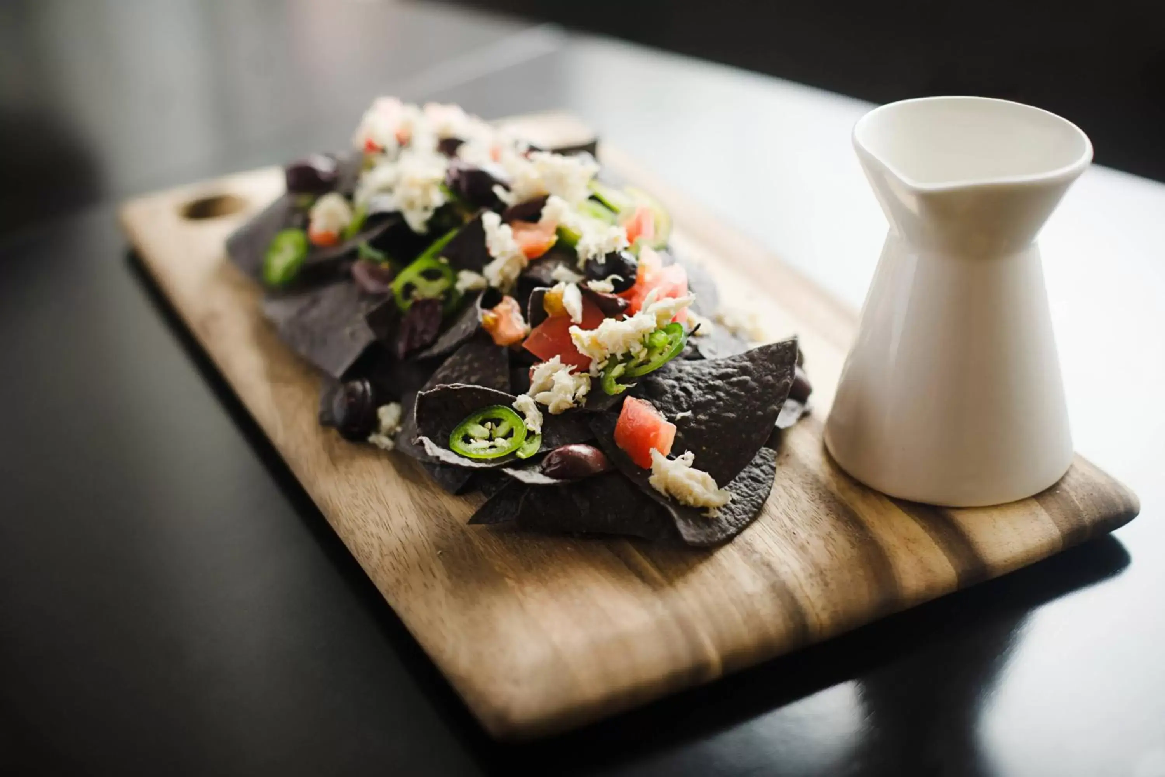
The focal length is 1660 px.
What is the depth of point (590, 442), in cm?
49.7
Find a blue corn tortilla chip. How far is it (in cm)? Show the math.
Pixel: (691, 516)
Opposite edges: (600, 446), (758, 511)
Span in the image = √((758 - 600)² + (511 - 446)²) = 171 px
Real span ≈ 5.0 cm
Depth = focal length × real span / span in the image = 1660 × 5.0 / 171 = 48.5 cm
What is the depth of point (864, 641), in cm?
46.3
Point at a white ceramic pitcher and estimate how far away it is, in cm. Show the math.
Pixel: (958, 307)
Opposite edges: (944, 502), (972, 97)
Span in the image = √((972 - 944)² + (502 - 97)²) = 406 px
Real span ≈ 11.7 cm
Depth = focal length × real span / span in the image = 1660 × 11.7 / 406 = 47.8 cm
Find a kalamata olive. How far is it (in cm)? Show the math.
Pixel: (574, 461)
Opposite edges: (542, 464), (609, 461)
Span in the image = √((609 - 542)² + (464 - 461)²) = 67 px
Real span ≈ 2.0 cm
Depth = focal length × real span / span in the image = 1660 × 2.0 / 67 = 49.6 cm
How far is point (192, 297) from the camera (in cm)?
63.8
